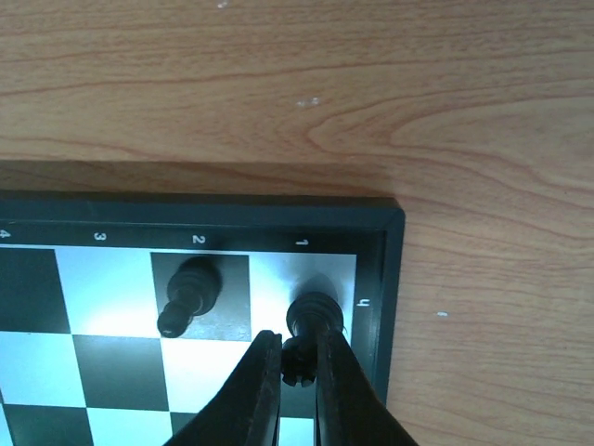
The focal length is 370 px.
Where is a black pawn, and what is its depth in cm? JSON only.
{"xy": [195, 287], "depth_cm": 10.9}
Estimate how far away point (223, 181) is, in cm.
12.3
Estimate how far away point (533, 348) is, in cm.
13.7
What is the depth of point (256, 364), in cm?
7.2
